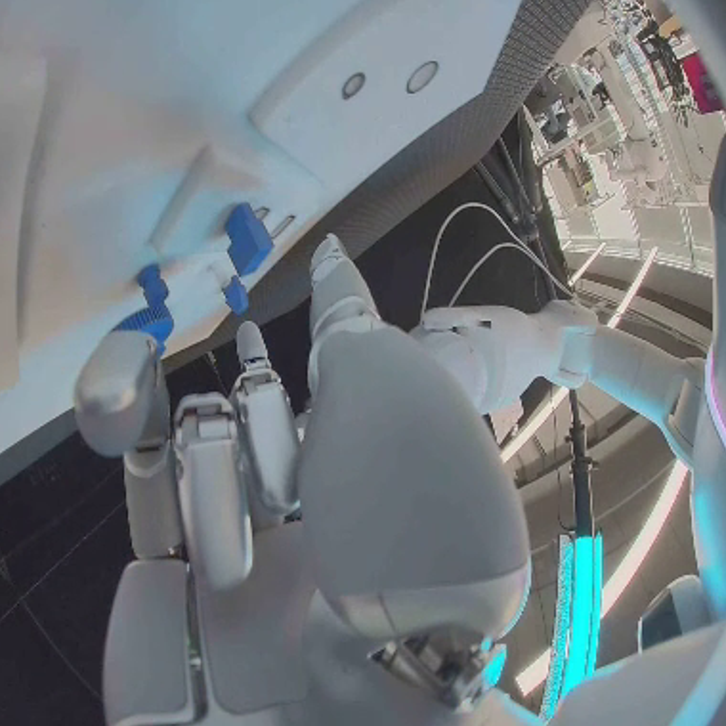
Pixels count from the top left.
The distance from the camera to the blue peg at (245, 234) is 11.4 centimeters.
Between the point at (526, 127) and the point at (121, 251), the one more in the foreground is the point at (121, 251).
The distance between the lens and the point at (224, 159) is 8.3 centimeters.
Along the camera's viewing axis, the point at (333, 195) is 20.4 centimeters out.
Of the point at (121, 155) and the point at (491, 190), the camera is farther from the point at (491, 190).
